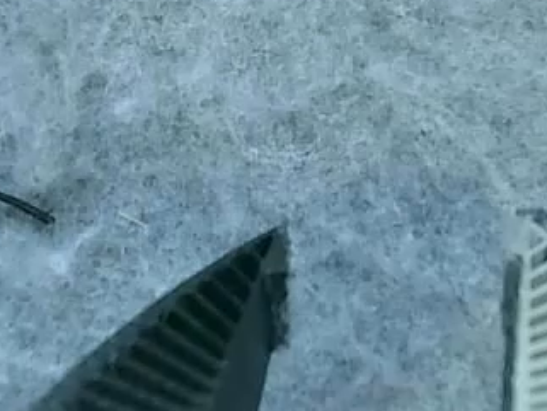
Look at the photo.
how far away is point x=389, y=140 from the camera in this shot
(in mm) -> 139 mm
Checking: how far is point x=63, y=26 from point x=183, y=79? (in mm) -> 28 mm
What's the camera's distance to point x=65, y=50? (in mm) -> 153 mm
